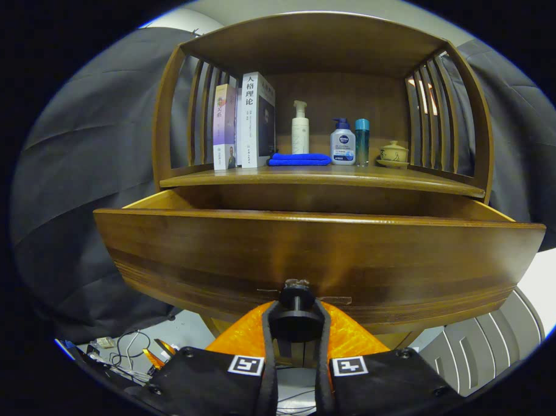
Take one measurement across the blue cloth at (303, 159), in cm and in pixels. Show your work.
Real span ≈ 13.0 cm
Edges: (270, 159), (330, 159)
Apparent span = 330 - 270 = 60 px
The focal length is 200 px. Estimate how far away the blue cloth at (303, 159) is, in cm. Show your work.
Distance = focal length × real span / apparent span = 200 × 13.0 / 60 = 43.3 cm
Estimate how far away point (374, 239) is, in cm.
12.9
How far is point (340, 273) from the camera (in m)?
0.14
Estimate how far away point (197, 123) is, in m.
0.36
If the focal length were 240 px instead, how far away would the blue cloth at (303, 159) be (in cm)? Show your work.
Distance = focal length × real span / apparent span = 240 × 13.0 / 60 = 52.0 cm
